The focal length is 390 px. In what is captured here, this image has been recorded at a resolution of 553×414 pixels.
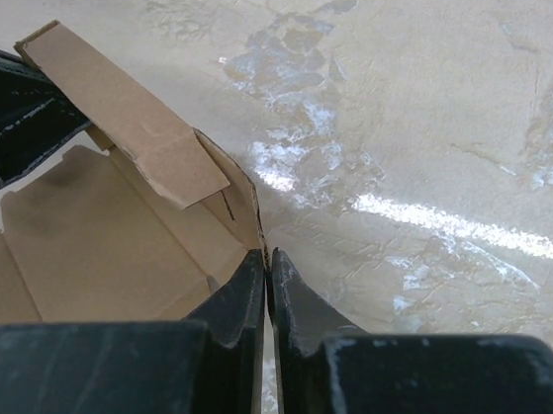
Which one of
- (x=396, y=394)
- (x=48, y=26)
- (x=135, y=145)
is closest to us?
(x=396, y=394)

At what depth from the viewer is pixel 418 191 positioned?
0.870 ft

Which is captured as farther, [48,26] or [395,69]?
[395,69]

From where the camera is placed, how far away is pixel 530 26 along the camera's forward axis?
26.3cm

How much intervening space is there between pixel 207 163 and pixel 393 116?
167 mm

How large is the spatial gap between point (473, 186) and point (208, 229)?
175 mm

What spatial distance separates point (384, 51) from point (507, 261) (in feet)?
0.550

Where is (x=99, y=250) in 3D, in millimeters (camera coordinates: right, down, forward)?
(-100, 25, 218)

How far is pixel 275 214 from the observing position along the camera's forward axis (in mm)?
287

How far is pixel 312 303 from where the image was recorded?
92mm

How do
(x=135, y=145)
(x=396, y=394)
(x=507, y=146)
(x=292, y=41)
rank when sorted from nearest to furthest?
(x=396, y=394), (x=135, y=145), (x=507, y=146), (x=292, y=41)

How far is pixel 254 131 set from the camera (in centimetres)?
30.1

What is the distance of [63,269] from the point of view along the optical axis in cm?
21.4

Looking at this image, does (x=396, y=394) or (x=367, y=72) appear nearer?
(x=396, y=394)

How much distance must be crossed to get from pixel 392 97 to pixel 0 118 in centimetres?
24.0

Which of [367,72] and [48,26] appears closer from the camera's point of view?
[48,26]

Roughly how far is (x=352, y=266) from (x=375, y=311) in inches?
1.32

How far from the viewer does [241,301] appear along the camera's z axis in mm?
92

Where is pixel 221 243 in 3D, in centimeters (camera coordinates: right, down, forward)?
(-2.9, 1.9, 20.5)

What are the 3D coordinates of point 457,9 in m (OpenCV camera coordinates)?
(0.129, -0.141, 0.277)

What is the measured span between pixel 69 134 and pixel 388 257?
8.39 inches

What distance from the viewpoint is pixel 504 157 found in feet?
0.838

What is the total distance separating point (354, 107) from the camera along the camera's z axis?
285 millimetres
